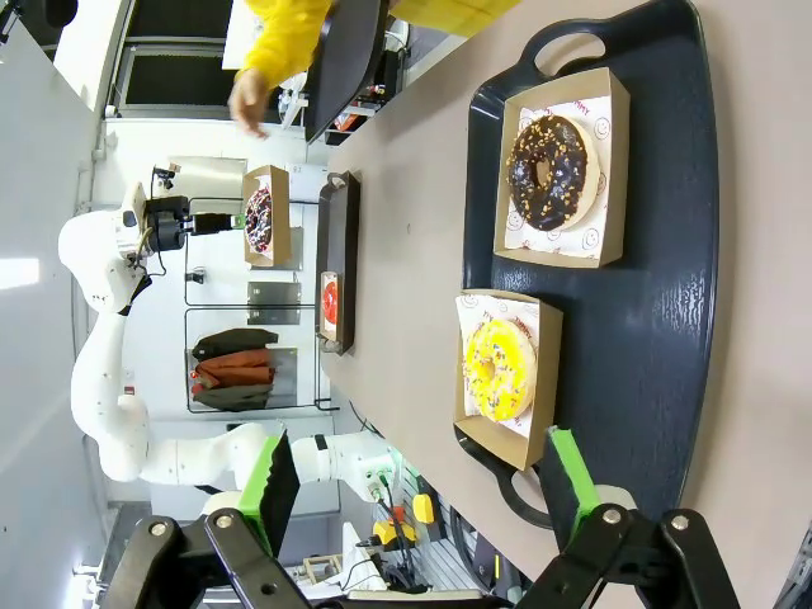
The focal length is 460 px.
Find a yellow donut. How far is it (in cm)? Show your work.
Location: (500, 355)
Edges: (499, 320), (499, 420)
Span in the image = 420 - 320 = 100 px
Actual span ≈ 9.1 cm
Distance from the camera = focal length × actual span / span in the image = 460 × 9.1 / 100 = 41.9 cm
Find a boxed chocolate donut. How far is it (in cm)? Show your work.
Location: (267, 208)
Edges: (266, 166), (268, 267)
Span in the image = √((268 - 266)² + (267 - 166)²) = 101 px
Actual span ≈ 14.1 cm
Distance from the camera = focal length × actual span / span in the image = 460 × 14.1 / 101 = 64.2 cm
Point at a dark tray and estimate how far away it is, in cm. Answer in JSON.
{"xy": [638, 314], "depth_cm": 29.7}
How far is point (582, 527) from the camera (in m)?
0.085
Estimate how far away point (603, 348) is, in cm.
33.0
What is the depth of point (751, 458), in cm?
21.2
